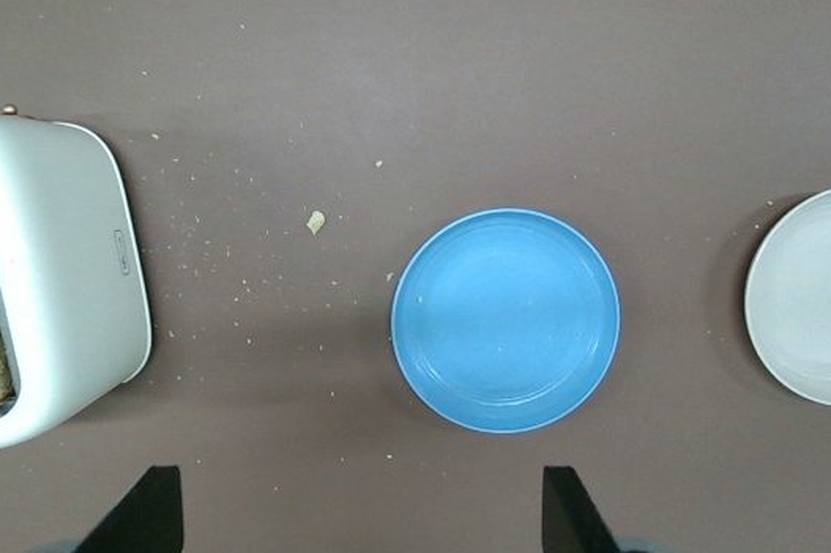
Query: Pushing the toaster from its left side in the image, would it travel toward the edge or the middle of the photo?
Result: the middle
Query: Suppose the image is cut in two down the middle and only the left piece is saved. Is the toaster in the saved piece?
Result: yes
